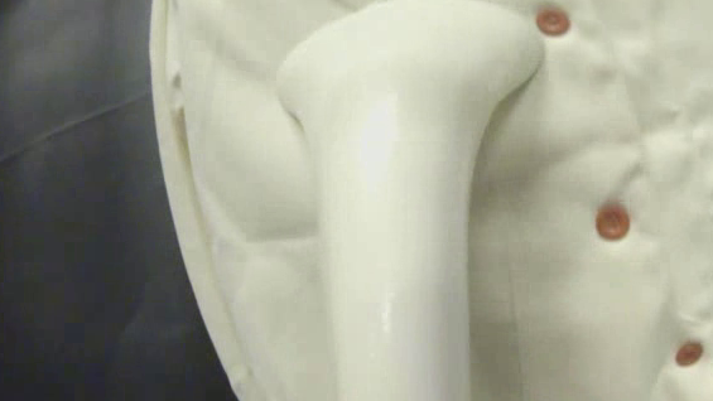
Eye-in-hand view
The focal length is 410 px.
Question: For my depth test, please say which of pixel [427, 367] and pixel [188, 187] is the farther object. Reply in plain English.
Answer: Depth comparison of pixel [427, 367] and pixel [188, 187]: the farther is pixel [188, 187].

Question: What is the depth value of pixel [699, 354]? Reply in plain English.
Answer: Judging by eye, pixel [699, 354] is 139 millimeters from the camera.

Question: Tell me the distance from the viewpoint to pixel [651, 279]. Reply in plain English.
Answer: The camera sees pixel [651, 279] at a depth of 147 millimeters.

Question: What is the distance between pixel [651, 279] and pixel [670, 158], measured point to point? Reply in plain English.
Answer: From pixel [651, 279] to pixel [670, 158] it is 64 millimeters.

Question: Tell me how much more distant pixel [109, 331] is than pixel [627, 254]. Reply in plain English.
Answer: The distance from the camera to pixel [109, 331] minus the distance to pixel [627, 254] comes out to 173 millimeters.

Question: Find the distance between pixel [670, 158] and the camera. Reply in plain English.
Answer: Pixel [670, 158] appears at a camera distance of 145 millimeters.

